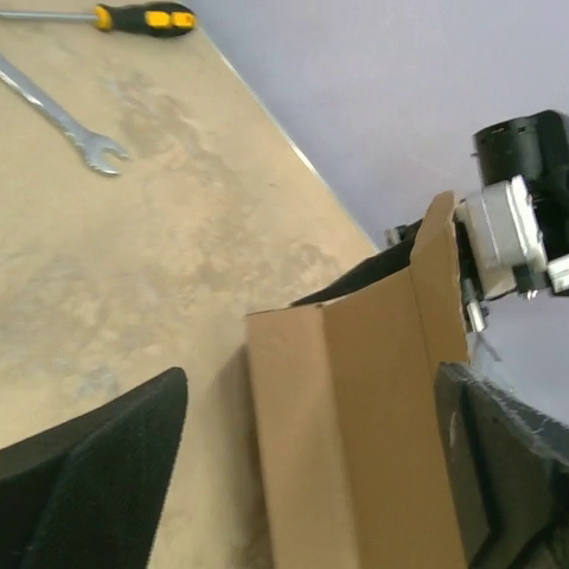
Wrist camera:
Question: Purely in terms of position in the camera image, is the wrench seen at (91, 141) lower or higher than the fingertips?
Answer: The wrench seen at (91, 141) is higher in the camera image.

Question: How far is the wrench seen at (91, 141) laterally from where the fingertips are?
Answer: It comes to 18.5 centimetres left.

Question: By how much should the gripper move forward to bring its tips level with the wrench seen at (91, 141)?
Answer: That'd be 26.1 centimetres.

